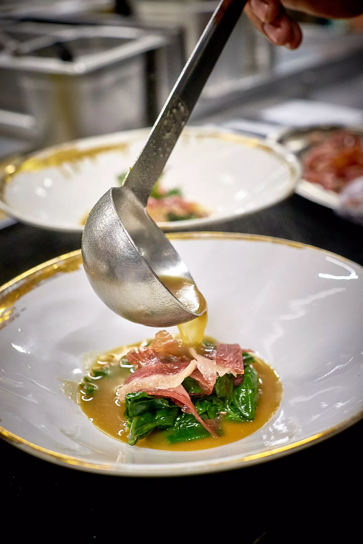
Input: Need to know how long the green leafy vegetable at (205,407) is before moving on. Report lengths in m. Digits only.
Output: 0.081
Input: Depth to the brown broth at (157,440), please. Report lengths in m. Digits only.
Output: 0.466
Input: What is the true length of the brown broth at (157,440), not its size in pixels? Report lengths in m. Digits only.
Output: 0.120
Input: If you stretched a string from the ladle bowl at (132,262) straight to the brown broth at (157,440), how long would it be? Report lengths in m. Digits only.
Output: 0.106
